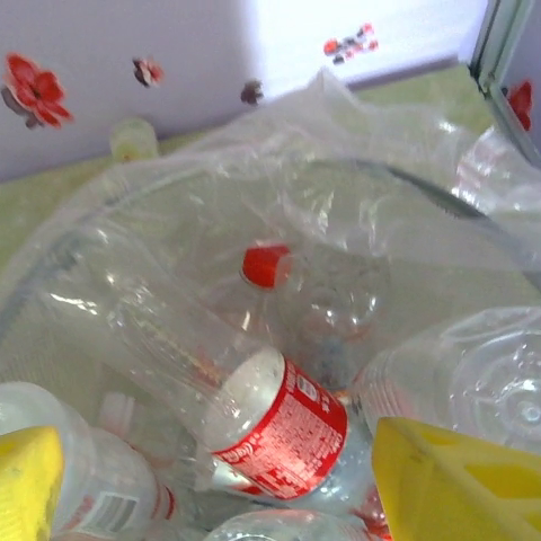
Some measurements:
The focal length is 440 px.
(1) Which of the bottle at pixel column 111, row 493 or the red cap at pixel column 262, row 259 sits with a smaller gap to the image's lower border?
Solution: The bottle
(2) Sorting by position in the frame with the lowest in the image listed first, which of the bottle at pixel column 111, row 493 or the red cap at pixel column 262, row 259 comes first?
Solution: The bottle
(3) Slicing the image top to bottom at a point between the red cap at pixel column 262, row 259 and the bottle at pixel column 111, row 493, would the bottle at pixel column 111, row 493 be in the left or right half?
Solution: Left
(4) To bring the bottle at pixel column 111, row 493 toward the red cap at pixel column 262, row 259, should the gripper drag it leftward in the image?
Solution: No
